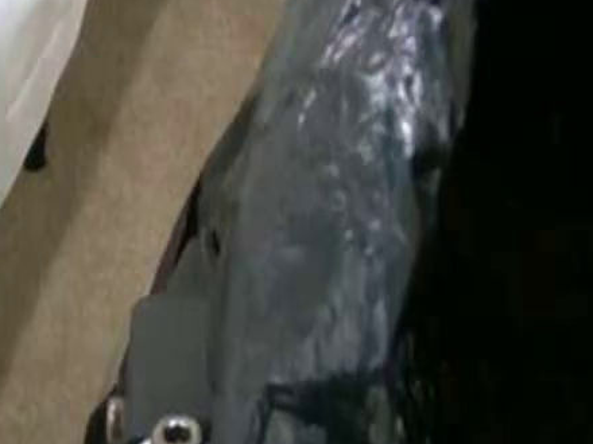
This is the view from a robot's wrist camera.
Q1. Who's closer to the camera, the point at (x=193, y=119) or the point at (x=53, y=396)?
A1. The point at (x=53, y=396)

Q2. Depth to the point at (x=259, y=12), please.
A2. 1003 mm

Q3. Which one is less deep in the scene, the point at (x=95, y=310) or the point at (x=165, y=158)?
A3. The point at (x=95, y=310)

